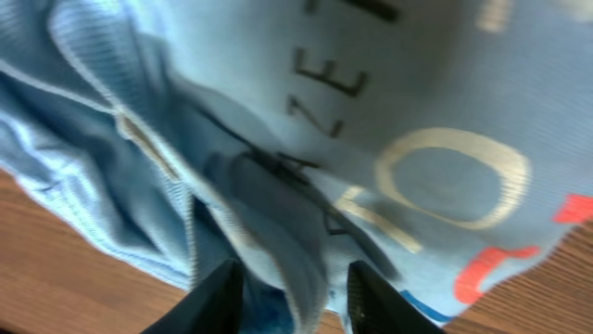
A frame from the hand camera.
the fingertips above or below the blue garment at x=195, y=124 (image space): below
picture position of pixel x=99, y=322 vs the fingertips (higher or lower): lower
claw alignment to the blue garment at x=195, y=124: left: 0.030 metres, then up: 0.044 metres
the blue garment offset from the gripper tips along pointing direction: 0.017 metres
